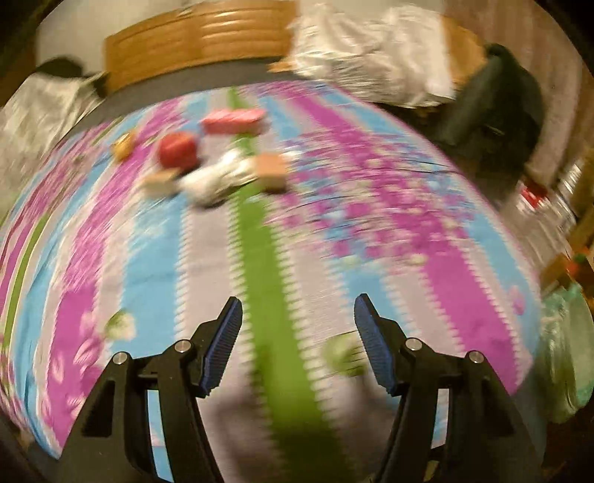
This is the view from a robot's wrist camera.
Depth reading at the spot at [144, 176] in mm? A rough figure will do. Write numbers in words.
three hundred ten millimetres
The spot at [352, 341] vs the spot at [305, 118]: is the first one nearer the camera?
yes
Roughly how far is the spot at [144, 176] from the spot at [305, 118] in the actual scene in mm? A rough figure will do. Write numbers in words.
three hundred fifty-eight millimetres
